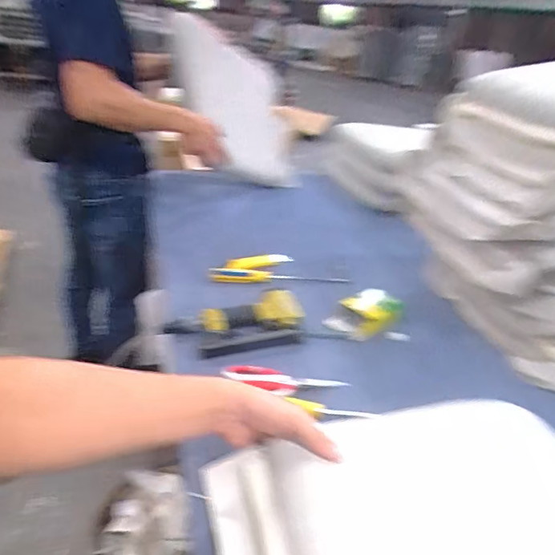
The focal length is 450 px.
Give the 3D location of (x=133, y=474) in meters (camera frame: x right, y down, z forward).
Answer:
(-0.333, 0.455, 1.041)

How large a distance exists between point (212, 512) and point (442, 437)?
0.940 feet

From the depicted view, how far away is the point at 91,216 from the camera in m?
1.366

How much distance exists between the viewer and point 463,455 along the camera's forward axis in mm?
521

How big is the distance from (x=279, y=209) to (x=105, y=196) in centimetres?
50.1

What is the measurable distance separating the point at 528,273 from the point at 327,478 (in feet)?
1.626

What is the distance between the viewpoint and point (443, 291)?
1045mm

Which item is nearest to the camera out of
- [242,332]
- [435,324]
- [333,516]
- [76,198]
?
[333,516]

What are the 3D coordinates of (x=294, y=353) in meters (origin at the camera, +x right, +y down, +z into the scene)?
(0.031, 0.135, 0.803)

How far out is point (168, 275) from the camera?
149.9 centimetres

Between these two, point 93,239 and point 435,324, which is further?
point 93,239

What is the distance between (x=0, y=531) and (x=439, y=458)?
1.322 m

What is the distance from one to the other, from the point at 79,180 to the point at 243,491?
1.077 metres

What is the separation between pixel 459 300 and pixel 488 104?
44.6cm

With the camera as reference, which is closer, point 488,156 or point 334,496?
point 334,496

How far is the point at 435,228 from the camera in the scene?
41.71 inches

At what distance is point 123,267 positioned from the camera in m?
1.489

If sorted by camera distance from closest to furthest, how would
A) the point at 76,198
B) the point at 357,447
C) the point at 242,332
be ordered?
1. the point at 357,447
2. the point at 242,332
3. the point at 76,198

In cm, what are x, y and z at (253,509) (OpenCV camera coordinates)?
(-2.7, 26.2, 50.8)

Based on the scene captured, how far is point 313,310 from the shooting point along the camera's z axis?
102.2 centimetres

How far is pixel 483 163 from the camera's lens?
0.843 meters

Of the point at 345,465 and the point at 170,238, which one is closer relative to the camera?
the point at 345,465

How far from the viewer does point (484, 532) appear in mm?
453
